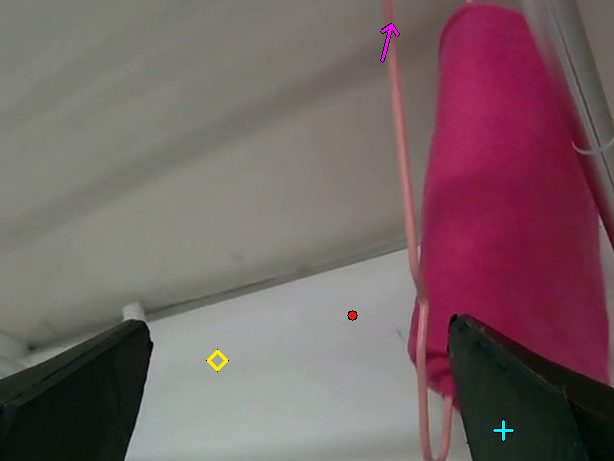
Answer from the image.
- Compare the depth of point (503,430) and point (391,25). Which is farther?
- Point (391,25)
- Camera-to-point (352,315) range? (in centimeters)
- 63.8 cm
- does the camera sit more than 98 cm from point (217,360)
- No
